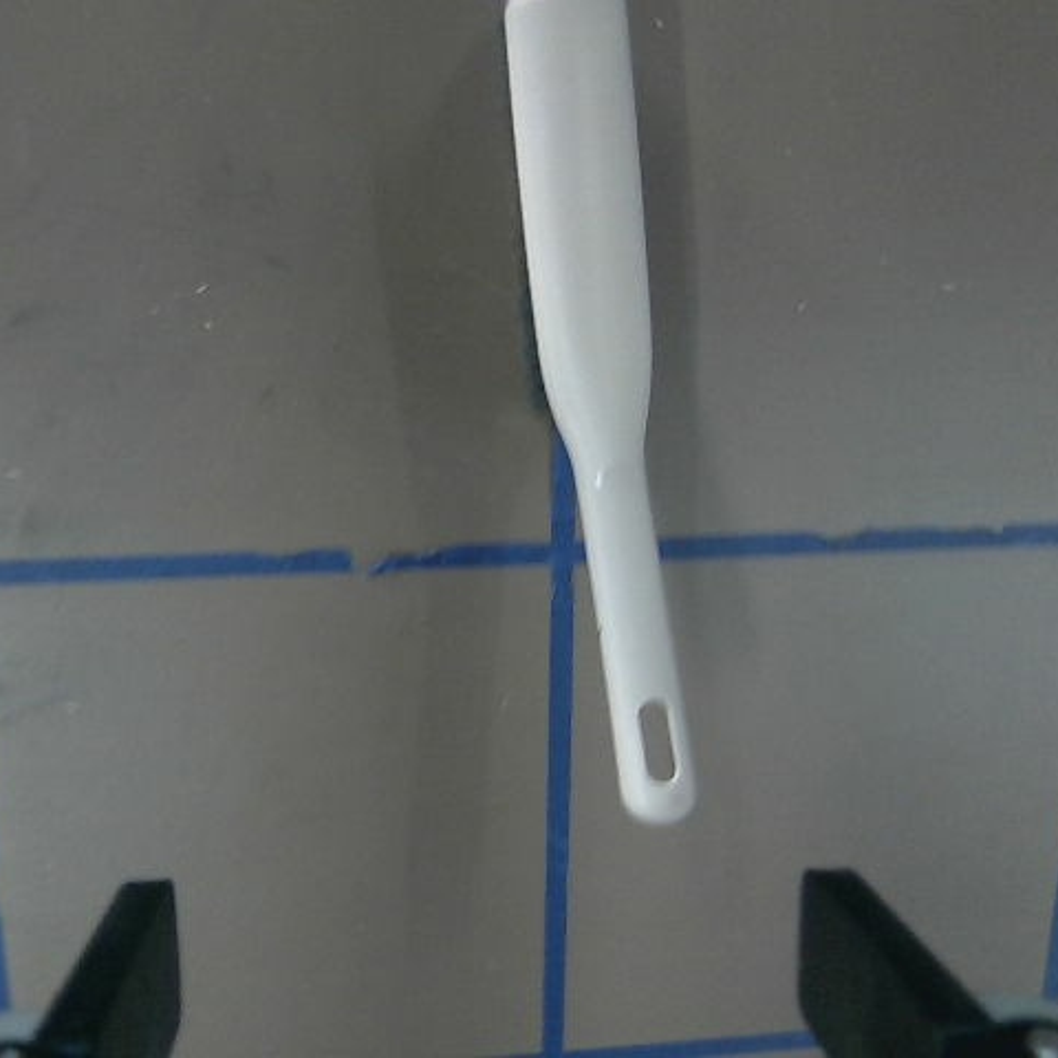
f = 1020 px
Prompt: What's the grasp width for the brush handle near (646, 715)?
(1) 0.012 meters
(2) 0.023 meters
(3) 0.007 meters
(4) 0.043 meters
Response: (2) 0.023 meters

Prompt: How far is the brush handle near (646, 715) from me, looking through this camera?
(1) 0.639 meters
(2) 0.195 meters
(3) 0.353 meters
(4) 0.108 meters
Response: (3) 0.353 meters

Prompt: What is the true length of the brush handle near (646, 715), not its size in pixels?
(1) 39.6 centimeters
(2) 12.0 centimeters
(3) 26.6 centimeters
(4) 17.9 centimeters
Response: (2) 12.0 centimeters

